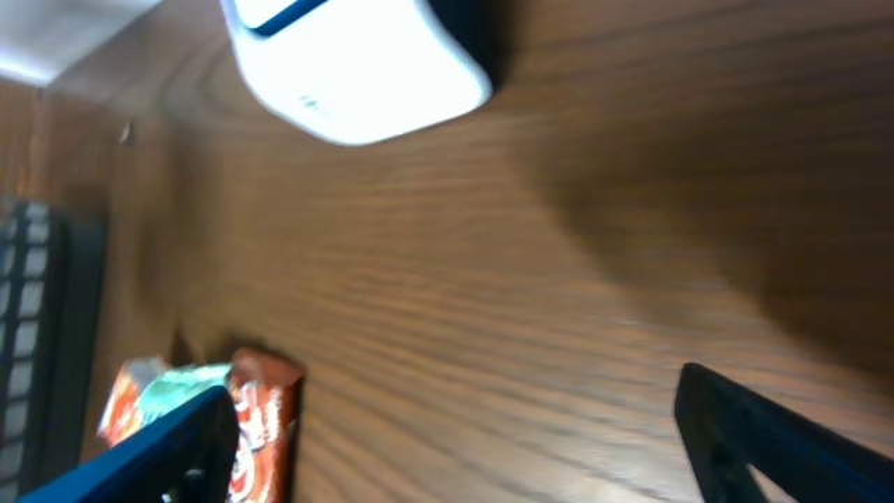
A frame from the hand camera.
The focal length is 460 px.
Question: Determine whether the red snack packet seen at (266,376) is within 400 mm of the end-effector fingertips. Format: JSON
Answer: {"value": true}

